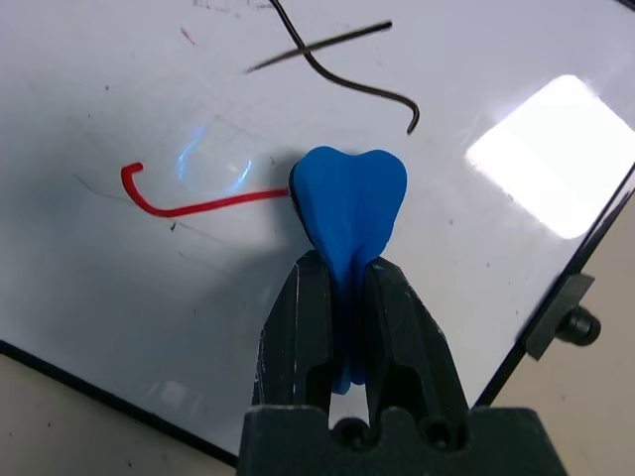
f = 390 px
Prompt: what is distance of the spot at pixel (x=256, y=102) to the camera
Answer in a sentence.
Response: Looking through the camera, the spot at pixel (x=256, y=102) is about 12.3 cm away.

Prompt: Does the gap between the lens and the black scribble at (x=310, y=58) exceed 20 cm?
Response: Nope

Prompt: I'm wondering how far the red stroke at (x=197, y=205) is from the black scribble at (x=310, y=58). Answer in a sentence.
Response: Measured in 3D, the distance from the black scribble at (x=310, y=58) to the red stroke at (x=197, y=205) is 5.9 cm.

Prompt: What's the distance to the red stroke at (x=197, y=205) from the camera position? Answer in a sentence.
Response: The distance between the lens and the red stroke at (x=197, y=205) is 12.8 cm.

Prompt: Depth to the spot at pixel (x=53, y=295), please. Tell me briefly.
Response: The spot at pixel (x=53, y=295) sits 13.4 cm from the camera.

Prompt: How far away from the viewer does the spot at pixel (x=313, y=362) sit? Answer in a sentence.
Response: The distance between the lens and the spot at pixel (x=313, y=362) is 7.3 cm.

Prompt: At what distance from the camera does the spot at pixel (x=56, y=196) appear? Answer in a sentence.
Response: The scene depth at the spot at pixel (x=56, y=196) is 13.0 cm.

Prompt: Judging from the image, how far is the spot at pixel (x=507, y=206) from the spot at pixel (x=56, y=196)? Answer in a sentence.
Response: distance from the spot at pixel (x=507, y=206) to the spot at pixel (x=56, y=196) is roughly 14.9 cm

